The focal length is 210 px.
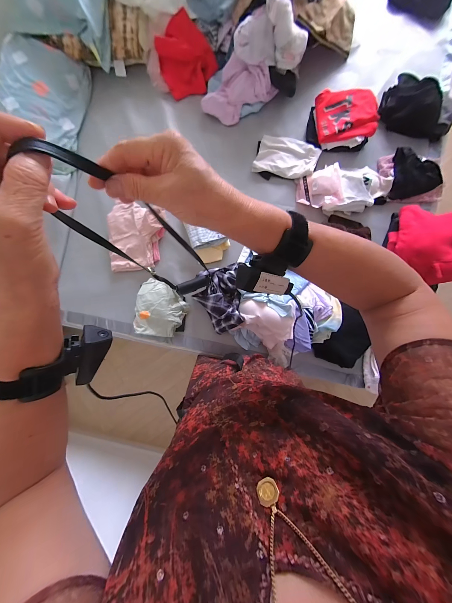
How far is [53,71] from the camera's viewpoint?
933 mm

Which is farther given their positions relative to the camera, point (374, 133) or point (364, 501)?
point (374, 133)

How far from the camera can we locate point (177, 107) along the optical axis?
3.090ft

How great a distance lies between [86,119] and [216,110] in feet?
2.06

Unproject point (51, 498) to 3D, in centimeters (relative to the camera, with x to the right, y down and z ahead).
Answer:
(-17.4, 19.6, 21.0)

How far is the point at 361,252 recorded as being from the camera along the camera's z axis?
23.0 centimetres

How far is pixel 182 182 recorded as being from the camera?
0.18 m

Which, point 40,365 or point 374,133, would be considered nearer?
point 40,365

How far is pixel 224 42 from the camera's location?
2.934 ft

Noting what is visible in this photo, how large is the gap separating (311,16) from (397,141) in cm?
59.3

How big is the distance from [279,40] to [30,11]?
993mm

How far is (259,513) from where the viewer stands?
0.20 m

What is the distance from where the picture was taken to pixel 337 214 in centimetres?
91.1

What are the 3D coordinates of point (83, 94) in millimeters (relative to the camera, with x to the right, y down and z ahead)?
(-679, -983, 1006)

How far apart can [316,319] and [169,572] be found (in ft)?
2.43

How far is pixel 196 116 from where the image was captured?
0.94m

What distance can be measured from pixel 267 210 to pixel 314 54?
128.1 centimetres

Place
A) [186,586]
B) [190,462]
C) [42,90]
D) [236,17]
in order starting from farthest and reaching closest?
1. [42,90]
2. [236,17]
3. [190,462]
4. [186,586]

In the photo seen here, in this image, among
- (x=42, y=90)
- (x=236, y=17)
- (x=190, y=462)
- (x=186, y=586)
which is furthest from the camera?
(x=42, y=90)

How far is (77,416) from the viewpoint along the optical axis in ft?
4.44

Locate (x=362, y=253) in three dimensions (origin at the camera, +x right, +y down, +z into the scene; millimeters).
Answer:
(149, -52, 231)

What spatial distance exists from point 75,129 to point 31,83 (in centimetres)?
19.3
